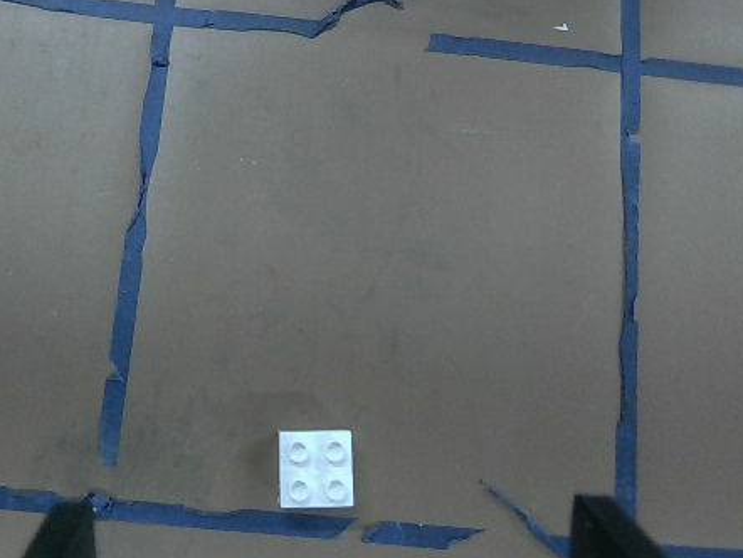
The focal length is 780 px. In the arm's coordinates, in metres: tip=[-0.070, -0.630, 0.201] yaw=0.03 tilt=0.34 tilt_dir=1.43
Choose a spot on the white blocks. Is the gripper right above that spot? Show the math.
White blocks: at (320, 466)
Where the gripper would land: (278, 466)
Gap right in the image ≈ 0.019 m
Gap up in the image ≈ -0.001 m
Image right, in the arm's axes = (cos(yaw), sin(yaw)) = (cos(0.03), sin(0.03)) = (1.000, 0.030)
Image up, in the arm's axes = (-sin(yaw), cos(yaw)) = (-0.030, 1.000)
Move = gap right × image right + gap up × image up = 0.019 × (1.000, 0.030) + (-0.001) × (-0.030, 1.000) = (0.019, 0.000) m
Target = tip + move = (-0.070, -0.630) + (0.019, 0.000) = (-0.051, -0.630) m
Distance to move = √(0.019² + 0.000²) = 0.019 m
Lined up (within 0.02 m)? 0.019 < 0.02, so yes
